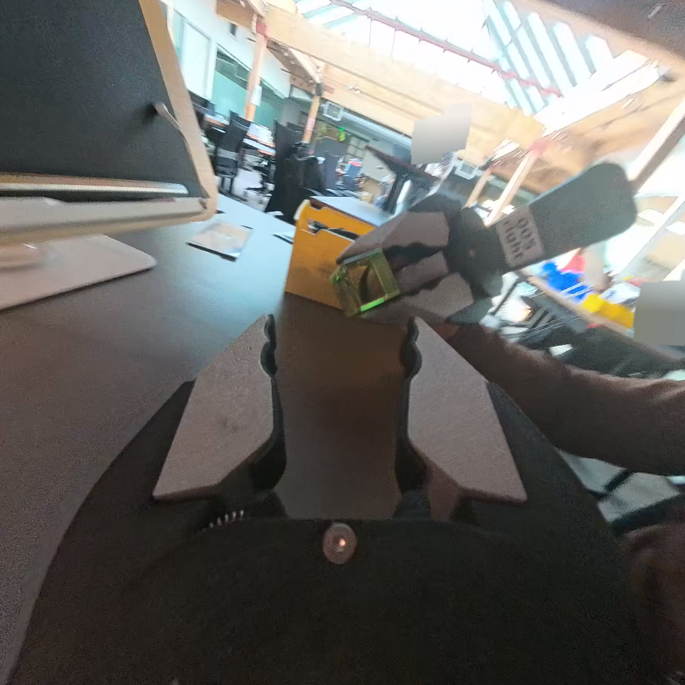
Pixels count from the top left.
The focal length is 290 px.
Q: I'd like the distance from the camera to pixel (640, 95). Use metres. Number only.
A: 4.00
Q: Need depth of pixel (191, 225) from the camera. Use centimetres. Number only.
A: 50
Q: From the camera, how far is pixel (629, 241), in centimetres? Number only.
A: 439
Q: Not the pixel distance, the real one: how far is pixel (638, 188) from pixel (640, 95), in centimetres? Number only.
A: 185
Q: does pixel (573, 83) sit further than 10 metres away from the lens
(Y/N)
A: N
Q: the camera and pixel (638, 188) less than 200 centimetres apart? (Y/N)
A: N
